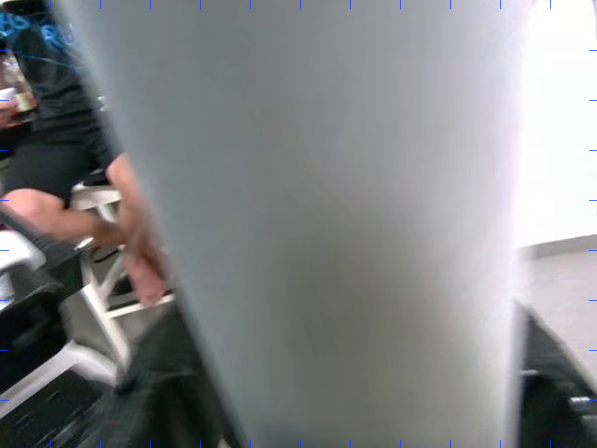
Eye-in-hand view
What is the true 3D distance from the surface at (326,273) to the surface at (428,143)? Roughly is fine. 2 cm
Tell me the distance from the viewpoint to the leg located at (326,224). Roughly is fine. 5 cm
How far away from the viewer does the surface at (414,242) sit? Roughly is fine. 5 cm
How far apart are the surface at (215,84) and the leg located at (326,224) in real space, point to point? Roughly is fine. 2 cm
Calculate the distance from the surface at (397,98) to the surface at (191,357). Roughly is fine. 5 cm
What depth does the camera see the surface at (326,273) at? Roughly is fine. 5 cm
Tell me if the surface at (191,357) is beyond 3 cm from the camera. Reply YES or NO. YES
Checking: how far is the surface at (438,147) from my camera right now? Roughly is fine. 5 cm
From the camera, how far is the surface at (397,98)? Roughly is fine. 4 cm
